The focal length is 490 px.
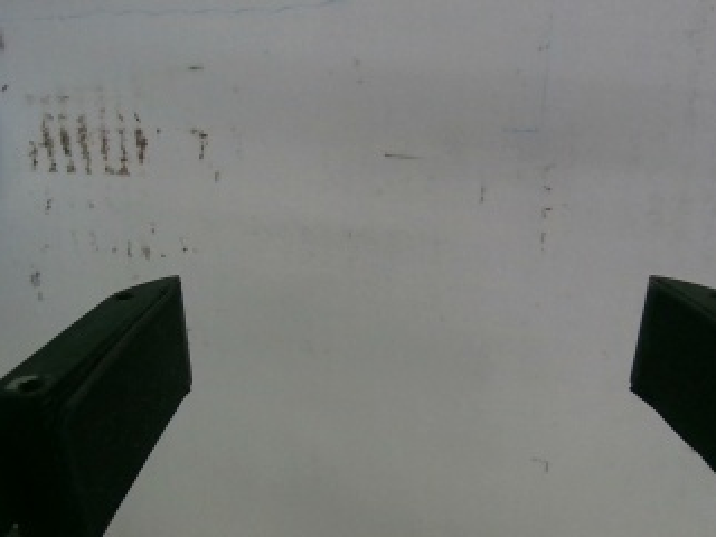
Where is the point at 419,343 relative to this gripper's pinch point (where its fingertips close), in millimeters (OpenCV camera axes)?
(19, 26, 114)

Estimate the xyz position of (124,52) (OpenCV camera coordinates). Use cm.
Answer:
(-11.4, -10.6, 23.7)

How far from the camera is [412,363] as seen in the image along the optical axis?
229 mm

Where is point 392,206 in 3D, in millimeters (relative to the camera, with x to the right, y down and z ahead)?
(16, -28, 219)

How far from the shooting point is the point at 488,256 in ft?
0.70

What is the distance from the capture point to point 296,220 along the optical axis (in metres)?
0.23

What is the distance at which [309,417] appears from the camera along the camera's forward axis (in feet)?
0.81

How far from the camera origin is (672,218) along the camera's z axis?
0.19 meters

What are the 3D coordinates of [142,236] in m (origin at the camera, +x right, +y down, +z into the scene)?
(-0.111, -0.017, 0.251)

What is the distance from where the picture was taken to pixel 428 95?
208 millimetres

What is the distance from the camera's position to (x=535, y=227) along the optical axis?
0.678 feet

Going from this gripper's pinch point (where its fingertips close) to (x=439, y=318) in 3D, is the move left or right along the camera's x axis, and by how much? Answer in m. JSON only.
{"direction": "right", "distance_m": 0.027}

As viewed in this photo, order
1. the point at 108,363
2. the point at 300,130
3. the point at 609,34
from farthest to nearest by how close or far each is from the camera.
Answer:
1. the point at 300,130
2. the point at 609,34
3. the point at 108,363

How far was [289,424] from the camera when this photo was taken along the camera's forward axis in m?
0.25

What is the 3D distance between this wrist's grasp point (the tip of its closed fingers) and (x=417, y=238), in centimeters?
11.0

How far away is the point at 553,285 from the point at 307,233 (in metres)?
0.11

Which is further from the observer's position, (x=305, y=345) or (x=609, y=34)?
(x=305, y=345)

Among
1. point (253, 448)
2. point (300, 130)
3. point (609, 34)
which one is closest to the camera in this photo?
point (609, 34)

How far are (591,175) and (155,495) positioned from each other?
28.2 cm

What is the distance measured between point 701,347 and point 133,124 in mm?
250

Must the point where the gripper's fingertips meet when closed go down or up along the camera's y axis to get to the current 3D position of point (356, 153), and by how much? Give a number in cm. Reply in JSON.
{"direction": "up", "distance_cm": 6.0}

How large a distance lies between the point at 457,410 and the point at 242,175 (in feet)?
0.49

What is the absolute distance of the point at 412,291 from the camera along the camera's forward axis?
223 mm

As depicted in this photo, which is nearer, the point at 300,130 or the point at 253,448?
the point at 300,130

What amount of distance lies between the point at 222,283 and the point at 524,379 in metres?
0.15

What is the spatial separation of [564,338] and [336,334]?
10.4 cm

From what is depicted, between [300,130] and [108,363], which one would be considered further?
[300,130]
